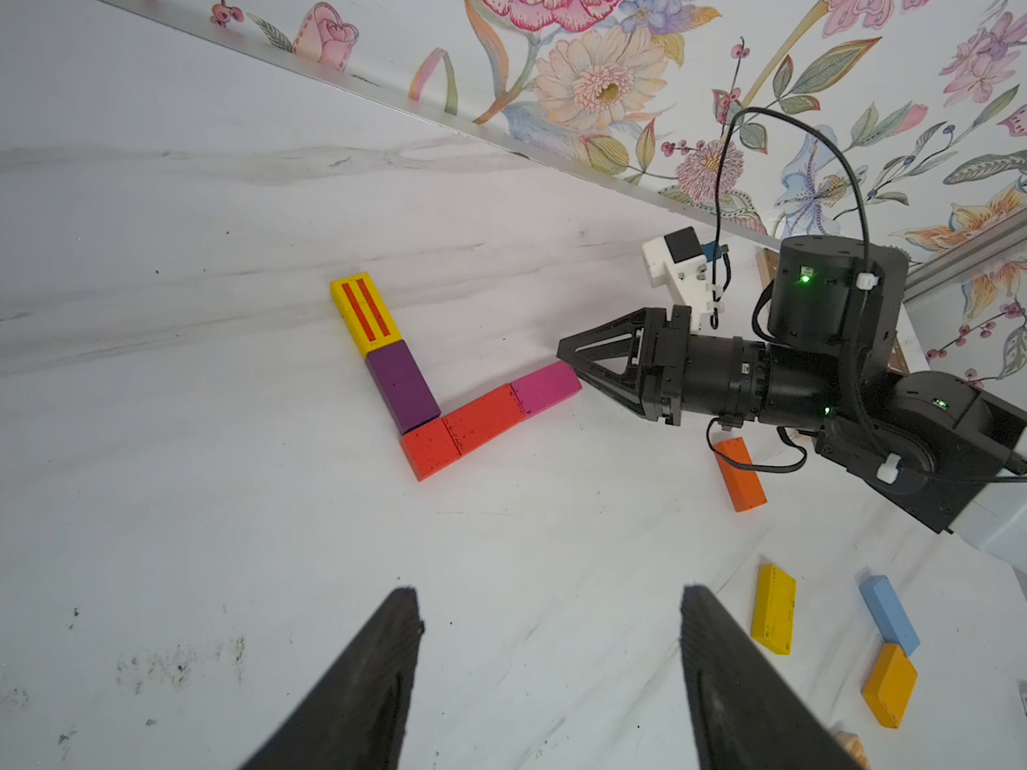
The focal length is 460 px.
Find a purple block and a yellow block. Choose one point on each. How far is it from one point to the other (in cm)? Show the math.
Purple block: at (394, 370), depth ≈ 32.8 cm
Yellow block: at (889, 685), depth ≈ 40.3 cm
Offset across the image ≈ 48.3 cm
Depth offset = 40.3 − 32.8 = 7.5 cm
Distance = √(offset across the image² + depth offset²) = √(48.3² + 7.5²) = 48.9 cm
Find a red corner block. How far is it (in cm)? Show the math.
Location: (431, 451)
Edges: (408, 460), (452, 436)
Size in the image = √((452 − 408)² + (460 − 436)²) = 50 px
Physical size ≈ 3.2 cm
Distance from the camera = focal length × physical size / size in the image = 460 × 3.2 / 50 = 29.4 cm
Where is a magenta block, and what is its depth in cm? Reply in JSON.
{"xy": [550, 385], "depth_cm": 37.7}
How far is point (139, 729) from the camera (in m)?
0.22
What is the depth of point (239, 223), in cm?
33.6
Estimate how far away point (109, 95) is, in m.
0.33
